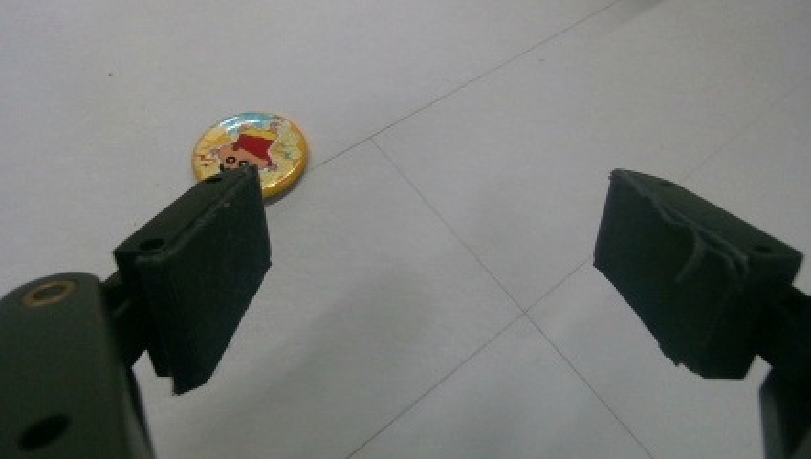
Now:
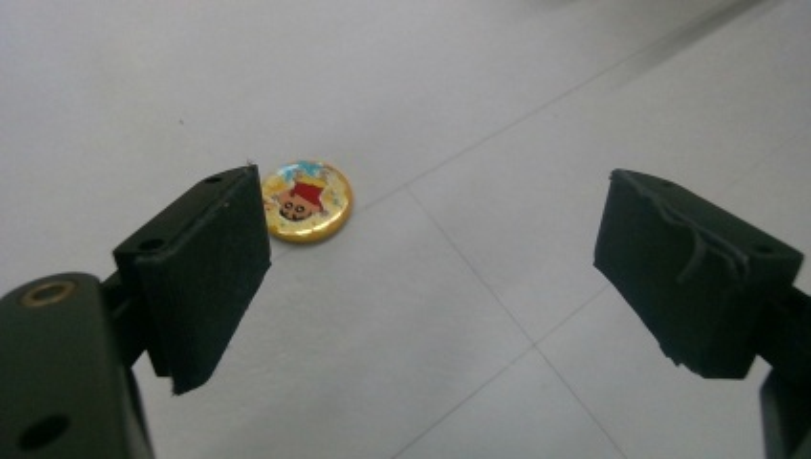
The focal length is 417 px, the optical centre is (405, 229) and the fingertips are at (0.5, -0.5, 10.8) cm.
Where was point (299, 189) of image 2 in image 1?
[244, 142]
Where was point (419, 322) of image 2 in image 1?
[387, 289]
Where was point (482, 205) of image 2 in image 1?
[461, 157]
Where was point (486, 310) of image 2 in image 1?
[467, 274]
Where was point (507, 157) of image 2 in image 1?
[489, 105]
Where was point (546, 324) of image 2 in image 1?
[537, 288]
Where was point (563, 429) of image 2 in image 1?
[561, 410]
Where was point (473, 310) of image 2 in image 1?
[451, 275]
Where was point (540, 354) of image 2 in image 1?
[531, 323]
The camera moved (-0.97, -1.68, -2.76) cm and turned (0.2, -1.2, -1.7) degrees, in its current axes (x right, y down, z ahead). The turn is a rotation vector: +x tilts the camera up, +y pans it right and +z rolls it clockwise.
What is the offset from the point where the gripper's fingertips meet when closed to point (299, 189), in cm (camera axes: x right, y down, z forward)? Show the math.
Match in image 1: (244, 142)
Lens distortion: small
Without the rotation = (244, 142) rotated by (-0.2, 1.2, 1.7) degrees = (257, 140)
Disparity in y = 140 - 189 = -49 px
Pixels from centre = 140 - 229 = -89 px
Depth = (focal length * move down - pixels from centre * move ahead) / disparity = (417 * (-1.68) - (-89) * (-2.76)) / (-49) = (-700.56 - 245.64) / (-49) = -946.2 / (-49) = 19.3 cm
Right of the camera = (x - centre x) * depth / focal length = (299 - 405) * 19.3 / 417 = -4.9 cm
Down from the camera = (y - centre y) * depth / focal length = (189 - 229) * 19.3 / 417 = -1.9 cm
From the fingertips = (right, down, depth) - fingertips = (-4.9, -1.9, 19.3) - (0.5, -0.5, 10.8) = (-5.4, -1.4, 8.5) cm
Between the fingers? no
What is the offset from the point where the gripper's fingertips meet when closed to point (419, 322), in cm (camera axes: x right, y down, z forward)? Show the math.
Match in image 1: (387, 289)
Lens distortion: small
Without the rotation = (387, 289) rotated by (-0.2, 1.2, 1.7) degrees = (394, 290)
Disparity in y = 290 - 322 = -32 px
Pixels from centre = 290 - 229 = 61 px
Depth = (focal length * move down - pixels from centre * move ahead) / disparity = (417 * (-1.68) - 61 * (-2.76)) / (-32) = (-700.56 - (-168.36)) / (-32) = -532.2 / (-32) = 16.6 cm
Right of the camera = (x - centre x) * depth / focal length = (419 - 405) * 16.6 / 417 = 0.6 cm
Down from the camera = (y - centre y) * depth / focal length = (322 - 229) * 16.6 / 417 = 3.7 cm
From the fingertips = (right, down, depth) - fingertips = (0.6, 3.7, 16.6) - (0.5, -0.5, 10.8) = (0.1, 4.2, 5.8) cm
Between the fingers? no
